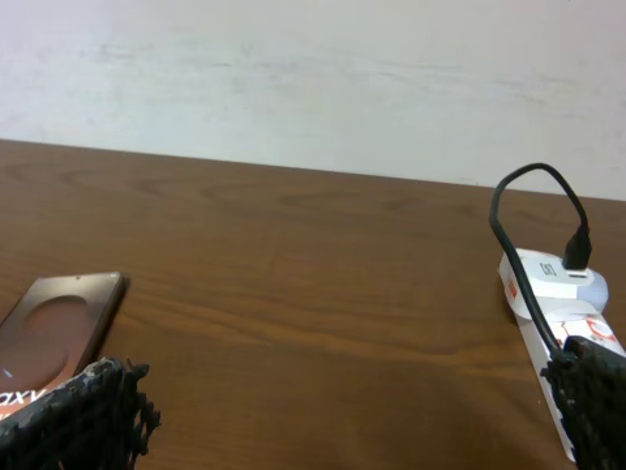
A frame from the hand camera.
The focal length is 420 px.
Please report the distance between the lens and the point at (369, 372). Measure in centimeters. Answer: 30.7 cm
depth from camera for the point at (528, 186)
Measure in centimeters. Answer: 58.5 cm
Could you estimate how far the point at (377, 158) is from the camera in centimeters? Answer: 60.4 cm
